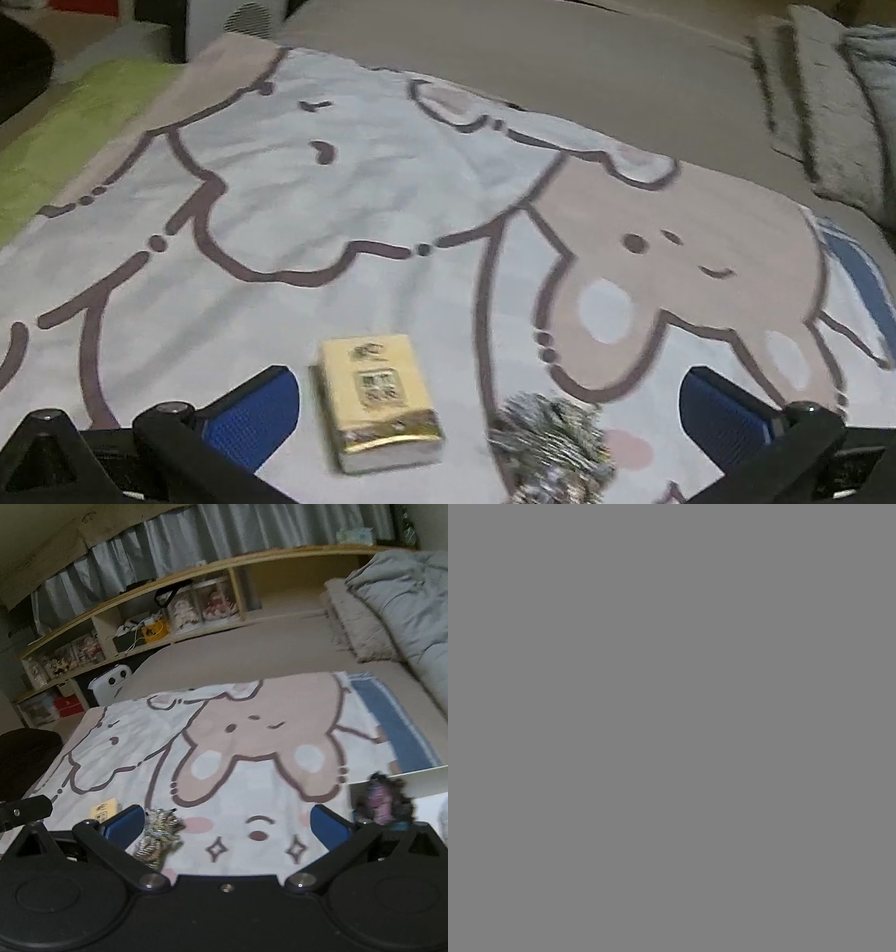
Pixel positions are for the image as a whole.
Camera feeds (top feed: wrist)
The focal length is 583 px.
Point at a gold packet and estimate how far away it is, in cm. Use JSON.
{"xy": [383, 400], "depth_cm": 28.9}
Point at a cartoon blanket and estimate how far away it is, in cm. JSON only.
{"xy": [352, 212], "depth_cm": 43.2}
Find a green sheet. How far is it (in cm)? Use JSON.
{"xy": [0, 183], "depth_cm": 49.4}
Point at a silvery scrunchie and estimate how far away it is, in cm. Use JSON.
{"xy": [554, 456], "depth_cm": 28.0}
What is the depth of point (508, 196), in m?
0.503
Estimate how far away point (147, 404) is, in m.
0.258
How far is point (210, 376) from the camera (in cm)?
28.8
